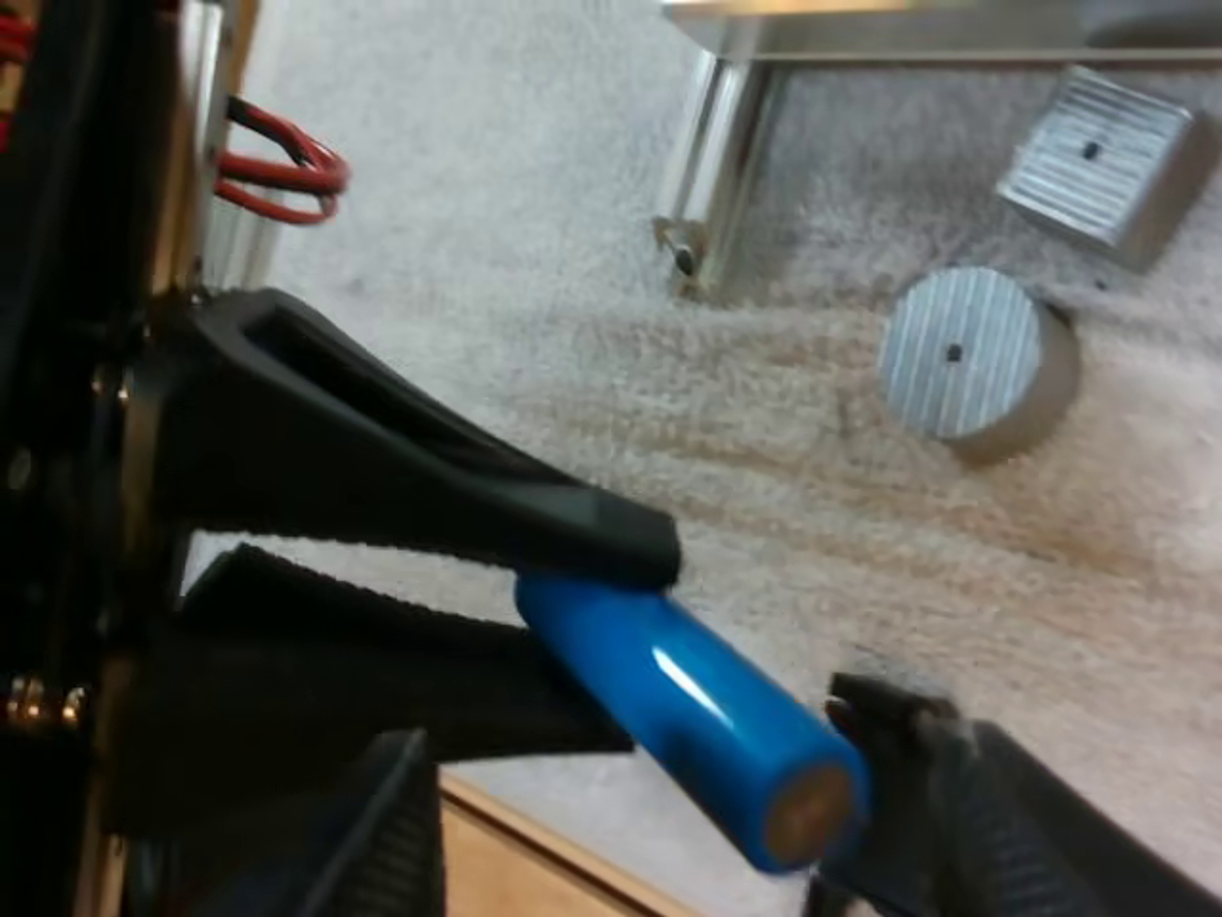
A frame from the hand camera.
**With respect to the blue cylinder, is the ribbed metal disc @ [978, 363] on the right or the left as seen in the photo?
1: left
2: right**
2: right

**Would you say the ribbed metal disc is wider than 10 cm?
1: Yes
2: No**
2: No

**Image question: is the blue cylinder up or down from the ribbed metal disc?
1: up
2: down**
2: down

